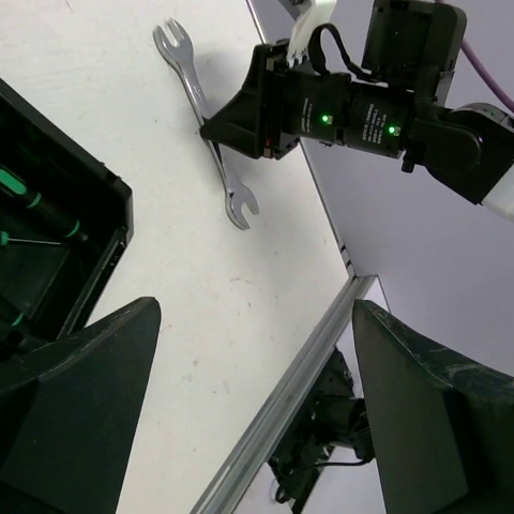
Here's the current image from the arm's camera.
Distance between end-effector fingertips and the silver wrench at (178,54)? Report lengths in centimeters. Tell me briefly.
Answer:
The straight-line distance between the gripper tips and the silver wrench at (178,54) is 37.0 centimeters.
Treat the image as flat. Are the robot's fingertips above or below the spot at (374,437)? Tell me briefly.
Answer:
The robot's fingertips appear above the spot at (374,437) in the image.
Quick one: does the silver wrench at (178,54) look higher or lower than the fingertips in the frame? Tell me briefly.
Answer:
In the frame, the silver wrench at (178,54) appears higher than the fingertips.
